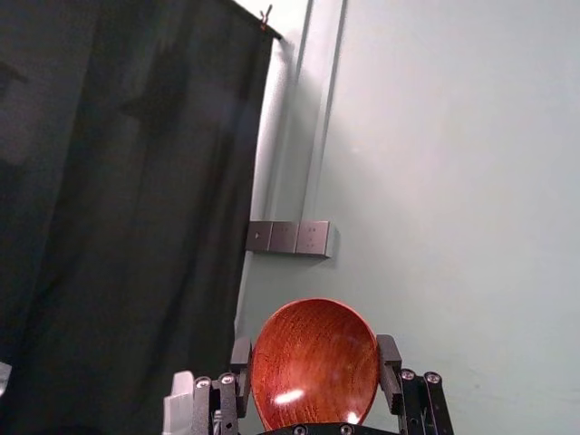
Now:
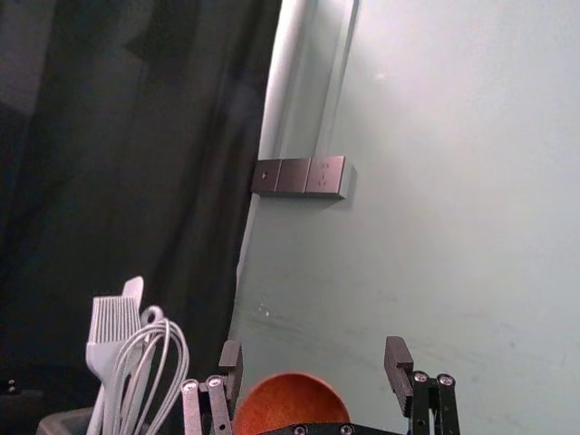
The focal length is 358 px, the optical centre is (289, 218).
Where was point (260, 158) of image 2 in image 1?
[252, 219]
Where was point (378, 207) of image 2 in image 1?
[359, 265]
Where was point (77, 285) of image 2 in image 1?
[91, 350]
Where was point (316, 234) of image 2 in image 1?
[306, 289]
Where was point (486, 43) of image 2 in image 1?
[441, 128]
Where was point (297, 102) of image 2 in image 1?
[284, 169]
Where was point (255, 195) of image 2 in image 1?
[249, 253]
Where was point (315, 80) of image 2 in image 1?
[299, 149]
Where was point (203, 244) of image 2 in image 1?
[203, 301]
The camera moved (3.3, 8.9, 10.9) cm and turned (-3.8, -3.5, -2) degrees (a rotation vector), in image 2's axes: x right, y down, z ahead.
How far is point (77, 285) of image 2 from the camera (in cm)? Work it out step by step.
Same point in image 1: (91, 350)
Lens distortion: small
With the camera's turn undone = (91, 350) rotated by (3.8, 3.5, 2) degrees = (119, 314)
Parallax in x = 119 - 77 = 42 px
Pixels from centre = 119 - 289 = -170 px
Depth = (focal length · move right - pixels from centre · move ahead) / parallax = (358 · 3.3 - (-170) · 10.9) / 42 = (1181.4 - (-1853)) / 42 = 3034.4 / 42 = 72.2 cm
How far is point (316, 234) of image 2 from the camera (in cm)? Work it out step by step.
Same point in image 1: (306, 289)
Lens distortion: small
With the camera's turn undone = (306, 289) rotated by (3.8, 3.5, 2) degrees = (326, 266)
Parallax in y = 266 - 234 = 32 px
Pixels from centre = 266 - 218 = 48 px
Depth = (focal length · move down - pixels from centre · move ahead) / parallax = (358 · 8.9 - 48 · 10.9) / 32 = (3186.2 - 523.2) / 32 = 2663 / 32 = 83.2 cm
